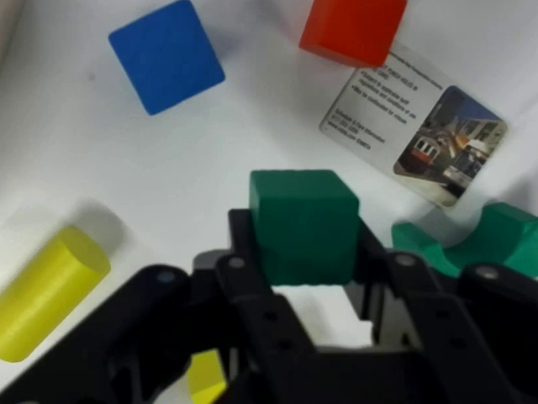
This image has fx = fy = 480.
Q1. Compare the notched green block @ (492, 247) with the small green squarish block @ (305, 228): which one is closer to the camera? Format: JSON
A1. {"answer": "small green squarish block"}

Q2. closer one? the red cube / the small bright-blue rectangular block @ (167, 56)
Format: JSON
A2. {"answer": "small bright-blue rectangular block"}

Q3. What gripper opening do I need for the small bright-blue rectangular block @ (167, 56)? Measure in m. Format: JSON
A3. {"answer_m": 0.029}

